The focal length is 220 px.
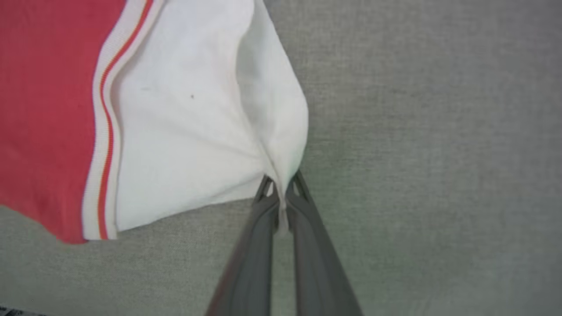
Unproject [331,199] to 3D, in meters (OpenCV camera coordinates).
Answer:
(0.028, 0.025, 0.117)

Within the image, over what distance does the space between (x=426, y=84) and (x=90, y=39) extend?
0.19m

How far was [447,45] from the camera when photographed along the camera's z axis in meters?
0.12

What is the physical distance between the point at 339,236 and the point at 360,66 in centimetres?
9.5

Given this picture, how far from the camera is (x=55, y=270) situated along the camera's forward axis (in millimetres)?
127

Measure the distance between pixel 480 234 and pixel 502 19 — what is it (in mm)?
127

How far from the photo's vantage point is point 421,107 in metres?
0.12

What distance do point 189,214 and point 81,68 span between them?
106 mm

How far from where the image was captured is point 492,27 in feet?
0.39

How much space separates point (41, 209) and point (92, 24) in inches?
4.50

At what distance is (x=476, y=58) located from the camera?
11.7 cm

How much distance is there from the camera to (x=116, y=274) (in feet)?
0.41

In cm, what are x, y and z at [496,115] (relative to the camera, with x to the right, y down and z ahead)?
(12.2, -2.2, 11.5)

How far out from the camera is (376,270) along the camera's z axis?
0.12 m

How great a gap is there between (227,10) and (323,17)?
53mm

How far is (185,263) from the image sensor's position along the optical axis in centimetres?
12.3

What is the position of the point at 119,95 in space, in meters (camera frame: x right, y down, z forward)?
(-0.091, -0.034, 0.120)

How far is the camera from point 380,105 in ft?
0.38
